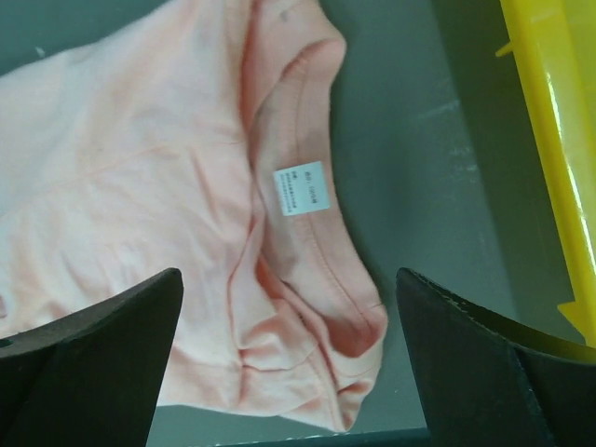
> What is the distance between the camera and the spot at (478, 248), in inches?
7.5 in
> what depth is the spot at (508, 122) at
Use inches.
6.8 in
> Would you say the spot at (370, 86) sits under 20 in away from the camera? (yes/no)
Yes
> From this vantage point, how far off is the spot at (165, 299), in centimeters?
12.8 cm
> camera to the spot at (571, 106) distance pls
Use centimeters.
11.5 cm
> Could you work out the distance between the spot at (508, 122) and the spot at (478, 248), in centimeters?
6.4 cm
